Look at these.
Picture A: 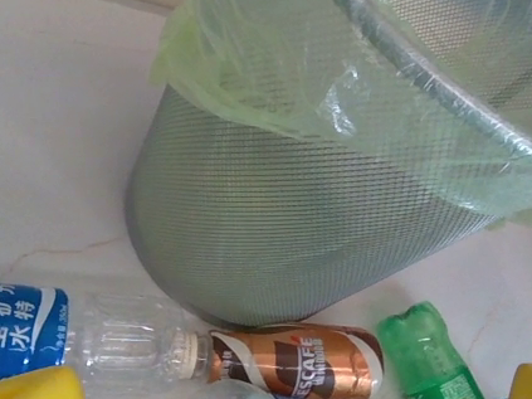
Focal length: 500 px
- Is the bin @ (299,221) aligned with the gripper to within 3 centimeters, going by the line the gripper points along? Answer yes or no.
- No.
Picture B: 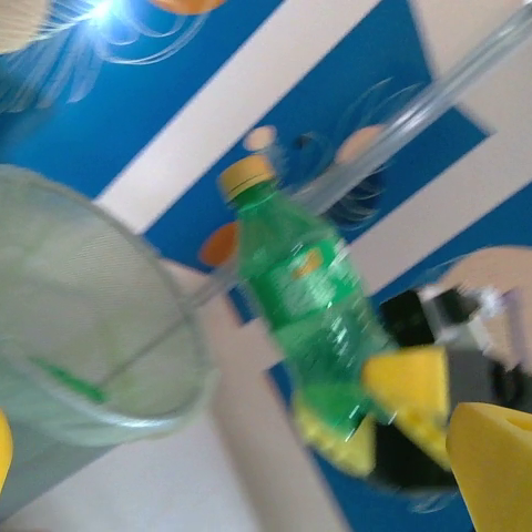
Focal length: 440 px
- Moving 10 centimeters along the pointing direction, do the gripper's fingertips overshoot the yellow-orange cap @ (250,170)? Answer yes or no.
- No.
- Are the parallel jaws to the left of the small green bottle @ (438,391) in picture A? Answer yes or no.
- Yes.
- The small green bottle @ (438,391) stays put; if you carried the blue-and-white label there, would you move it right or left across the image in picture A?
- Right.
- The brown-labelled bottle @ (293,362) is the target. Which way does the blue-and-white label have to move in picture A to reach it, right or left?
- Right.
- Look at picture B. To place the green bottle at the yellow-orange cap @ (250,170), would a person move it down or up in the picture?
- Up.
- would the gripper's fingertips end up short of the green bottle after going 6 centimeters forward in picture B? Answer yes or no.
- Yes.
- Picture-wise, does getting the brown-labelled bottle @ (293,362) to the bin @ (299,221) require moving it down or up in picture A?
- Up.
